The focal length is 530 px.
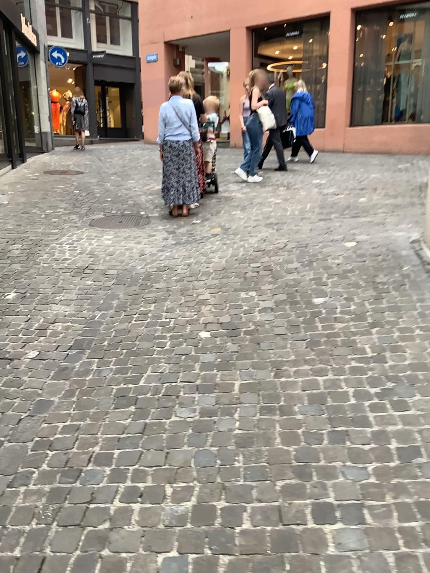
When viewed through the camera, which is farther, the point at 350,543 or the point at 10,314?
the point at 10,314

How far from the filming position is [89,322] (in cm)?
348

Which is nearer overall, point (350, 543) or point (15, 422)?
point (350, 543)

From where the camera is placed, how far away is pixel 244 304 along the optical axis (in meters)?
3.54

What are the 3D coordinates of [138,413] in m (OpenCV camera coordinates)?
(-0.36, 0.59, 2.43)

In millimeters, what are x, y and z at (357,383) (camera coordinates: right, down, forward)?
(678, 462, 2512)

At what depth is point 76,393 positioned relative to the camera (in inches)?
104

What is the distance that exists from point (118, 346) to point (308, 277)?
61.0 inches

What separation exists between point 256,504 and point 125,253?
335cm

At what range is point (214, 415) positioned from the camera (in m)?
2.37

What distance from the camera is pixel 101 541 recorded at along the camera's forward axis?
173 centimetres

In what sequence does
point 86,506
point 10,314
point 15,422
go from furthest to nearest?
point 10,314, point 15,422, point 86,506

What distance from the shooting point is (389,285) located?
3.60 meters

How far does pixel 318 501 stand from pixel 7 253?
402cm

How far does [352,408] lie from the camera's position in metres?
2.33

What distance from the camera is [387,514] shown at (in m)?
1.76

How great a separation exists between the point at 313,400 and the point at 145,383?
0.85m

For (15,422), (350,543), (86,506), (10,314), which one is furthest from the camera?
(10,314)

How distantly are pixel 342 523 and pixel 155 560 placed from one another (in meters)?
0.62

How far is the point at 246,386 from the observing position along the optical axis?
2581 millimetres

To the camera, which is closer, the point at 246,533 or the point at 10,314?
the point at 246,533

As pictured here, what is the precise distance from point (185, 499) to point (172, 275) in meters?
2.51

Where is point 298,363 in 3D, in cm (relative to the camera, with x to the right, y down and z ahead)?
(43, 40, 274)
